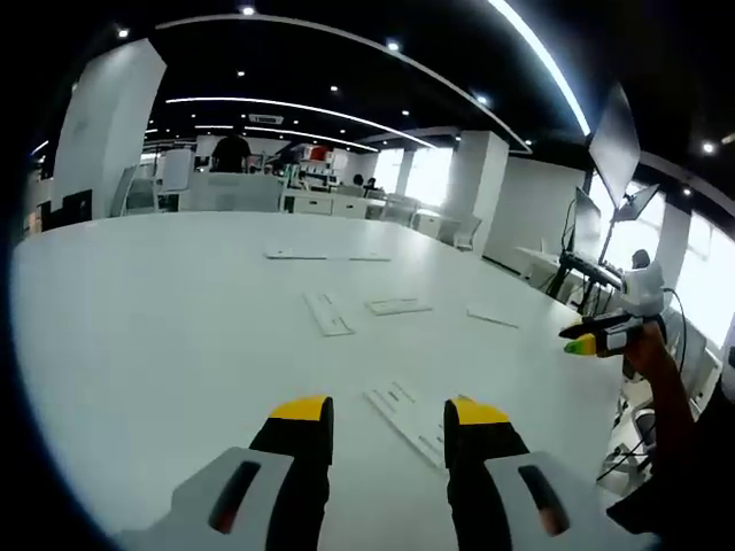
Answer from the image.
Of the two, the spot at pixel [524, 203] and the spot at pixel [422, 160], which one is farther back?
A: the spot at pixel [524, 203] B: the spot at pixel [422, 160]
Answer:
B
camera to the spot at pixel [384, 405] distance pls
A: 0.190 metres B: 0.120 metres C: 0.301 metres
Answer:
A
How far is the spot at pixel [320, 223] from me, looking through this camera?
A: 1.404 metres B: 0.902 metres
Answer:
B
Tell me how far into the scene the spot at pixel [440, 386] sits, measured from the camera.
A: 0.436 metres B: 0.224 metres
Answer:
B
